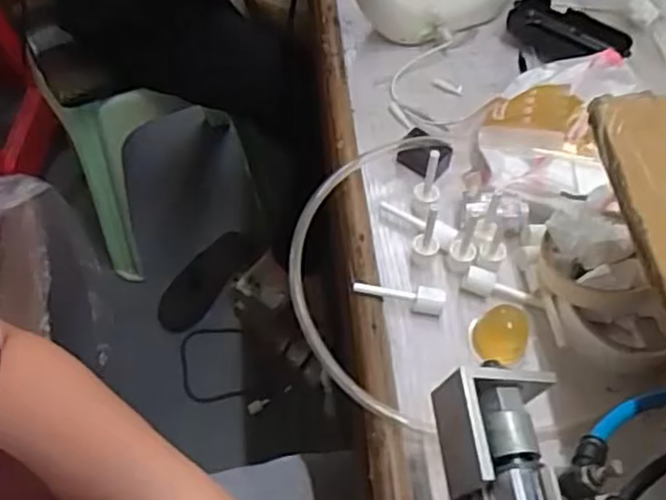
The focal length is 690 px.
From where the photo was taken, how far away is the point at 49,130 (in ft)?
4.98

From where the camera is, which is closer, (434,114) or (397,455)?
(397,455)

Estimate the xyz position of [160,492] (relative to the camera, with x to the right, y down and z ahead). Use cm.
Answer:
(-7.0, 9.8, 28.0)

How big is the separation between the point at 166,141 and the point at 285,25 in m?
0.71

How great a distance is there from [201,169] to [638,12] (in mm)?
1131

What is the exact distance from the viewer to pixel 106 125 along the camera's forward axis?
1.08 meters

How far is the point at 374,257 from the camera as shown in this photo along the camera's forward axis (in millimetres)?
524

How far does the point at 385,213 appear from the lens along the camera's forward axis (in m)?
0.54

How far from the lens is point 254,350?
4.115 ft

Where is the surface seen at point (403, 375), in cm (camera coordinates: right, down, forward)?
(4.8, 8.5, 46.7)

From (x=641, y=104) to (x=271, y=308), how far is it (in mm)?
897

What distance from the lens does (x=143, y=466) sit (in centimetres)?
29.7

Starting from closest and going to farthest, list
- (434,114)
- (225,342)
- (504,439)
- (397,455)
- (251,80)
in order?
(504,439) < (397,455) < (434,114) < (251,80) < (225,342)

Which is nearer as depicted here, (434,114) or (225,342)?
(434,114)

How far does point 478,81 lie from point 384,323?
0.900ft

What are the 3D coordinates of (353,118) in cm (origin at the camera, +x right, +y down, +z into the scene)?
(1.8, -11.6, 61.2)

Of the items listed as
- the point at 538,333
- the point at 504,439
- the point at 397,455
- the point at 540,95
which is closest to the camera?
the point at 504,439

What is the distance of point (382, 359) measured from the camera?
1.544ft

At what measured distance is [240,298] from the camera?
1.27m

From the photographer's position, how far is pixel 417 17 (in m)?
0.64

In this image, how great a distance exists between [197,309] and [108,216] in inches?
9.22

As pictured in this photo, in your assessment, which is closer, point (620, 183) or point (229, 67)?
point (620, 183)

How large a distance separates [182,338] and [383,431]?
0.90 metres
